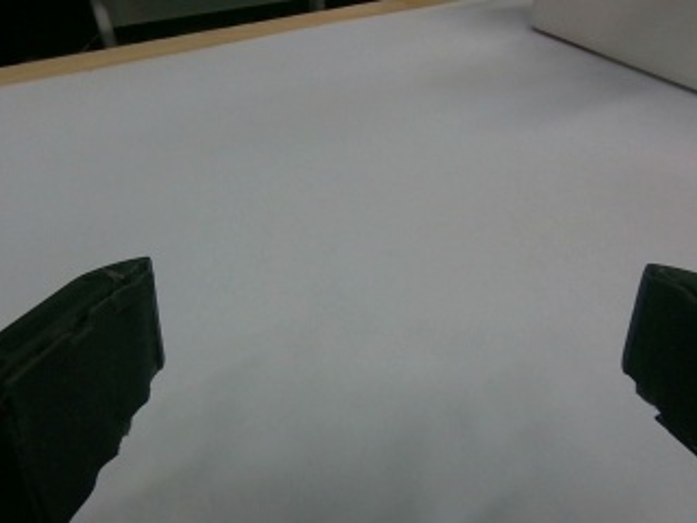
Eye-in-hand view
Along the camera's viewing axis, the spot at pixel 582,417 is 16.3 cm out.
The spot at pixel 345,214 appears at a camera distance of 24.0 cm.
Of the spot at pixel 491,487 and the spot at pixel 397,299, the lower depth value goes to the spot at pixel 491,487.
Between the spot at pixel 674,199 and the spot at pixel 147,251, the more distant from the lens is the spot at pixel 674,199.
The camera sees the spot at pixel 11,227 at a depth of 22.7 cm.
